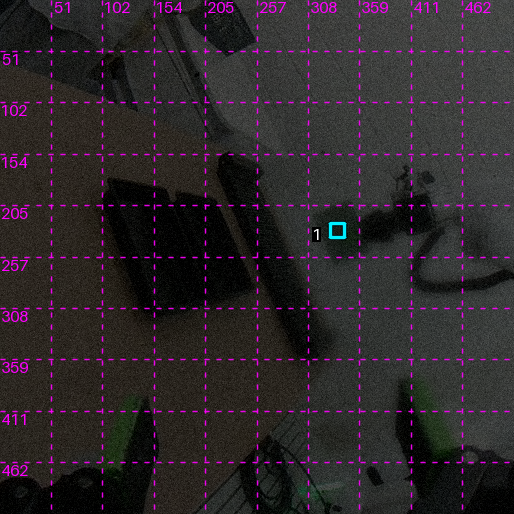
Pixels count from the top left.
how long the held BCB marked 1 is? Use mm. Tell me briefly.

Around 110 mm, longest side.

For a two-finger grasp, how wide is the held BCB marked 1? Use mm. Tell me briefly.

Somewhere near 72 mm.

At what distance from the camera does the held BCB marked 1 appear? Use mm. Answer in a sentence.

It's roughly 877 mm from the lens.

